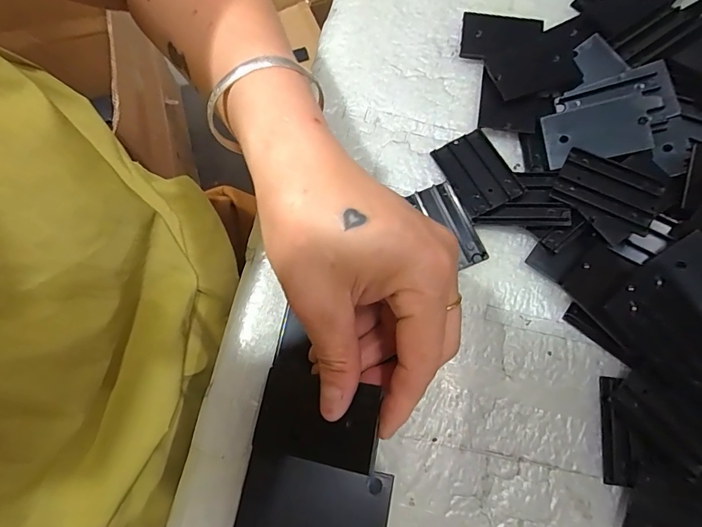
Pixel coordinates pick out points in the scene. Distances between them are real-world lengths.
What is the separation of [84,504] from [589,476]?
281 mm

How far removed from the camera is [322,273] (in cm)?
16.1

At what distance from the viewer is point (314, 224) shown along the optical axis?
158 mm

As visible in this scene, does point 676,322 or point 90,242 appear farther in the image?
point 676,322

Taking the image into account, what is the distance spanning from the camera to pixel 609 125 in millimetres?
251

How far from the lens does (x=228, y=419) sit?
0.761 ft

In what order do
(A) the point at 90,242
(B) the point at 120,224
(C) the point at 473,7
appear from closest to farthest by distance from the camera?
(A) the point at 90,242 → (B) the point at 120,224 → (C) the point at 473,7

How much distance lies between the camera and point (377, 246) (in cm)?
15.5

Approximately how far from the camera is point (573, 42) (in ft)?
0.93

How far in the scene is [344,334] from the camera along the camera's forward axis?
175mm

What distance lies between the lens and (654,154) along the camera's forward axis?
0.815ft

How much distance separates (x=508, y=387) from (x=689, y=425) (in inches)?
3.65

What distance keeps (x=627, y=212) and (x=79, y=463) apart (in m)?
0.34

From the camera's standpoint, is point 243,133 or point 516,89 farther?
point 516,89

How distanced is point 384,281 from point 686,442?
19.5 centimetres

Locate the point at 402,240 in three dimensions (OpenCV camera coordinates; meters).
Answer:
(0.019, -0.008, 0.155)

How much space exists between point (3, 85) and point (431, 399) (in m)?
0.24

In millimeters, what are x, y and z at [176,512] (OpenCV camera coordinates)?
(-92, 131, 223)

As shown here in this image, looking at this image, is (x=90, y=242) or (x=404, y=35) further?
(x=404, y=35)

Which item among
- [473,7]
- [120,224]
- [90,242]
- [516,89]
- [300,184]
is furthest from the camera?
[473,7]

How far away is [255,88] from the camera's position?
181 millimetres

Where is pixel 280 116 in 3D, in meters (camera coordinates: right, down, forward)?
(-0.029, -0.061, 0.175)

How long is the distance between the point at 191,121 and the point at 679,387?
125.0cm
